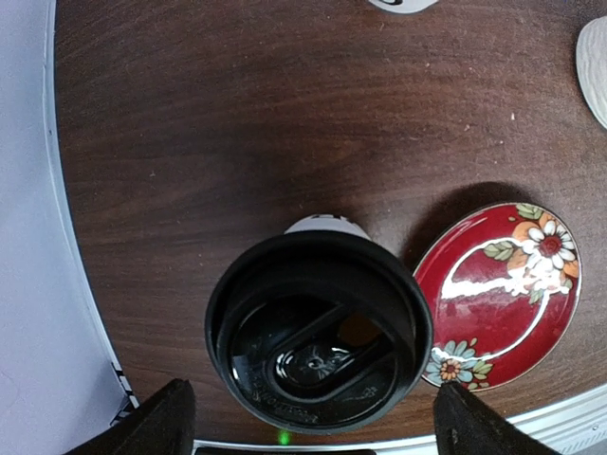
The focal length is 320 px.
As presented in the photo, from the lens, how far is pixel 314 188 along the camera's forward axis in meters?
0.210

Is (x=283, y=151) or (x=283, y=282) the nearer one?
(x=283, y=282)

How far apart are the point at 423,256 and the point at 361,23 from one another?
16.0cm

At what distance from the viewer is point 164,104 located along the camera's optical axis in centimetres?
20.1

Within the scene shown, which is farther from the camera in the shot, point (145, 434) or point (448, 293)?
point (448, 293)

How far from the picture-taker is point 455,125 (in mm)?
191

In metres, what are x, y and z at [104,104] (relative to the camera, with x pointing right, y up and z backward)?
(-0.165, 0.106, -0.203)

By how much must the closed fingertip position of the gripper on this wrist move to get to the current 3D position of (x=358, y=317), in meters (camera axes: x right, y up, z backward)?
(0.014, 0.027, -0.006)

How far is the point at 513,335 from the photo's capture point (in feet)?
0.718

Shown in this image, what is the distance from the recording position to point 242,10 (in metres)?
0.180

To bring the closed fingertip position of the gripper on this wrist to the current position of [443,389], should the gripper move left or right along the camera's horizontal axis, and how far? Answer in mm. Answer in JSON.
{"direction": "right", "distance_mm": 41}

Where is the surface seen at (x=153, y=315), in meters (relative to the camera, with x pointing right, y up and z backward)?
(-0.137, -0.068, -0.247)

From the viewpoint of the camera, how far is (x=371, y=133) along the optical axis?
198mm

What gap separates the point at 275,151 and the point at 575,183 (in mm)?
234

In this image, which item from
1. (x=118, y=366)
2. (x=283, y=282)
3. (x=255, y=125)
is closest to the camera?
(x=283, y=282)

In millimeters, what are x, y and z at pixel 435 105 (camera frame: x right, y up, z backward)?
(82, 87, -189)

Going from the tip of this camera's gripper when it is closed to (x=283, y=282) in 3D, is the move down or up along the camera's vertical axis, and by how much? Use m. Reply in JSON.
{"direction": "up", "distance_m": 0.039}

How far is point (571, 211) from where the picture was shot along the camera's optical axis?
198mm

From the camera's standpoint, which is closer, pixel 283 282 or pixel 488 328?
pixel 283 282

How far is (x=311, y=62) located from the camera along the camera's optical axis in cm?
18.8

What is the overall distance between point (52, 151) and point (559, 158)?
43.3cm

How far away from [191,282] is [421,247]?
174 millimetres

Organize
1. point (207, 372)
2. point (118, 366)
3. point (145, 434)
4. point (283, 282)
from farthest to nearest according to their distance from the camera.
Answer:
point (118, 366)
point (207, 372)
point (283, 282)
point (145, 434)

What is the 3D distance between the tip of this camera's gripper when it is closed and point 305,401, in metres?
0.014

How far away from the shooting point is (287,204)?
0.701ft

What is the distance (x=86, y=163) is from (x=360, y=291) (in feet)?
0.816

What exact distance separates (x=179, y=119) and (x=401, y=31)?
0.165 metres
